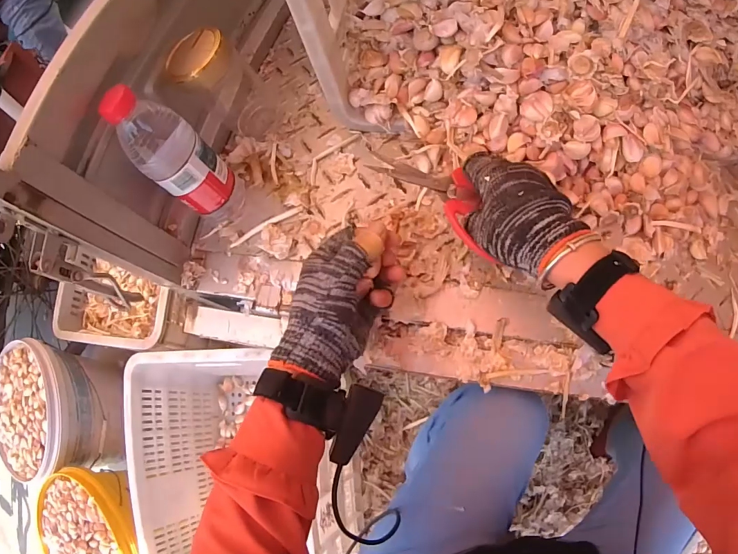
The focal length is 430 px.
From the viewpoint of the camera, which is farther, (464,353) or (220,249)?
(220,249)

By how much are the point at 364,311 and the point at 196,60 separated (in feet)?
1.00

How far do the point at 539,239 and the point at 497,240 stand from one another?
3.8cm

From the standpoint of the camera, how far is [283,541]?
25.4 centimetres

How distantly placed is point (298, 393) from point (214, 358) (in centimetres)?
38.0

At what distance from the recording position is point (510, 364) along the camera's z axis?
40.1cm

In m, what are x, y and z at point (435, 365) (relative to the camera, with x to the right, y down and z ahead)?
(0.067, 0.090, 0.423)

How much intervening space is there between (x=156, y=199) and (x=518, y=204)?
1.263 feet

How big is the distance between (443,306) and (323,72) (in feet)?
0.88

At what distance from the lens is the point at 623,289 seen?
25.9cm

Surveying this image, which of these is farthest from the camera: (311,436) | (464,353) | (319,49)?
(464,353)

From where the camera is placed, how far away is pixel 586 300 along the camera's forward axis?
278mm

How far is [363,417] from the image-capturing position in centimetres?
34.0

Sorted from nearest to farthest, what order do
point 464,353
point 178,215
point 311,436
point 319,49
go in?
point 311,436
point 319,49
point 464,353
point 178,215

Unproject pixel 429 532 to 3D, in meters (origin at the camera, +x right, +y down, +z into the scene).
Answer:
(0.054, 0.259, 0.376)

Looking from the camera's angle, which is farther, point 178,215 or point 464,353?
point 178,215

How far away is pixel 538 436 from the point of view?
16.74 inches

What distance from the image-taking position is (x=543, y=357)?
0.39m

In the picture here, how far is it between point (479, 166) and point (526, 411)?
262mm

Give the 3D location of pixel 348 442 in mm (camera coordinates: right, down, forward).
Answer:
(-20, 136, 335)

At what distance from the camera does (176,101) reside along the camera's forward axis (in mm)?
467

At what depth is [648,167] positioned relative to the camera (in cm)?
38.0
